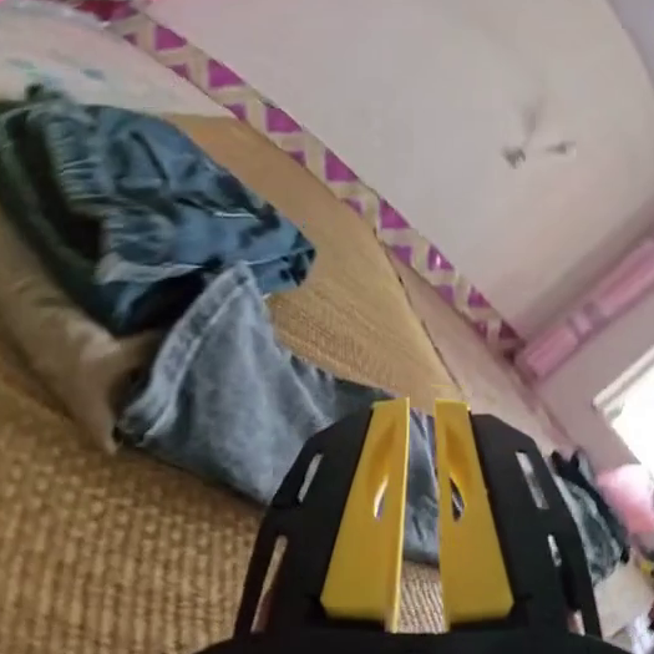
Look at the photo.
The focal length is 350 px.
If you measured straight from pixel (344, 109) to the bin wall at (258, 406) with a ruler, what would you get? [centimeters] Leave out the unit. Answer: No bin wall in this image.
